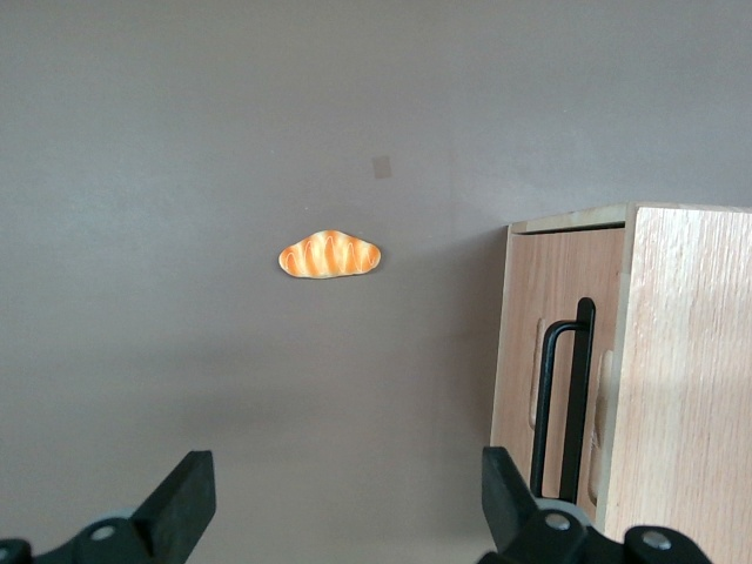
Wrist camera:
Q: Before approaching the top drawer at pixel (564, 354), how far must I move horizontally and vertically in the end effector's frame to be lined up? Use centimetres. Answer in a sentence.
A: The sideways and vertical offset from the gripper's axis to the top drawer at pixel (564, 354) is 18.9 centimetres right and 5.4 centimetres down.
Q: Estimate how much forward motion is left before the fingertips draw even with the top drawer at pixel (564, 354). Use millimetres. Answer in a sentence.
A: The forward distance from the fingertips along the gripper's axis to the top drawer at pixel (564, 354) is 261 millimetres.
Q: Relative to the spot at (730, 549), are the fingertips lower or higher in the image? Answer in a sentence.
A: The fingertips are higher in the image.
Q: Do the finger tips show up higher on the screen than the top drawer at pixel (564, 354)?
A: No.
